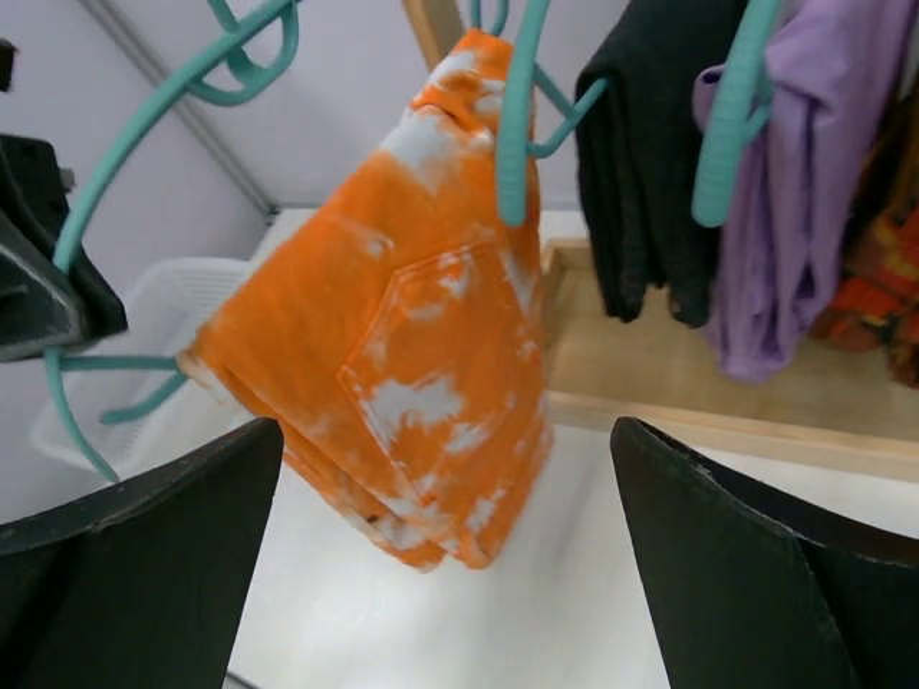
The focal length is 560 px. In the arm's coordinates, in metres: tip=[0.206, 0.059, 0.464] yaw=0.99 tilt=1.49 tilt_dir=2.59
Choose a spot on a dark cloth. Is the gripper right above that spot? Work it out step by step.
Dark cloth: at (639, 139)
Going straight down, the gripper lands at: (605, 650)
Error right in the image ≈ 0.084 m
Error up in the image ≈ 0.216 m
Image right, in the arm's axes = (cos(yaw), sin(yaw)) = (cos(0.99), sin(0.99)) = (0.549, 0.836)
Image up, in the arm's axes = (-sin(yaw), cos(yaw)) = (-0.836, 0.549)
Move = error right · image right + error up · image up = 0.084 · (0.549, 0.836) + 0.216 · (-0.836, 0.549) = (-0.134, 0.189) m
Goal = tip + move = (0.206, 0.059) + (-0.134, 0.189) = (0.072, 0.248) m
Distance to move = √((-0.134)² + 0.189²) = 0.232 m
Lined up (within 0.02 m)? 0.232 ≥ 0.02, so no
